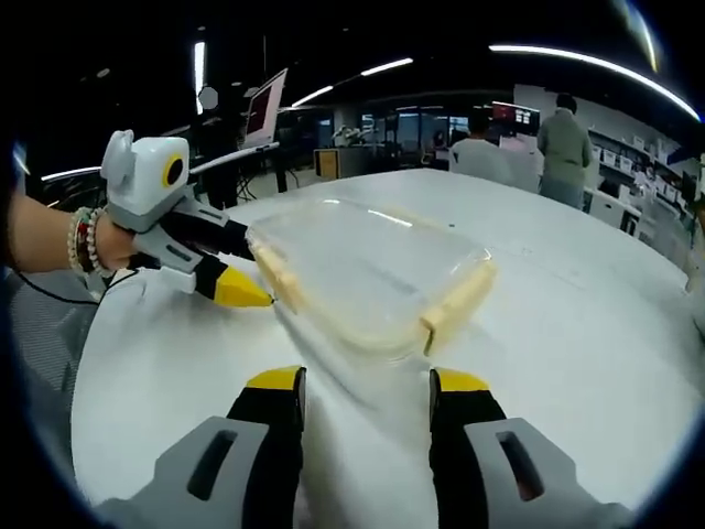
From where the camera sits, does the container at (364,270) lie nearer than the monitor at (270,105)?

Yes

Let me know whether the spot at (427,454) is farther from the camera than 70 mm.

Yes

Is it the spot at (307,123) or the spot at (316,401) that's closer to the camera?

spot at (316,401)

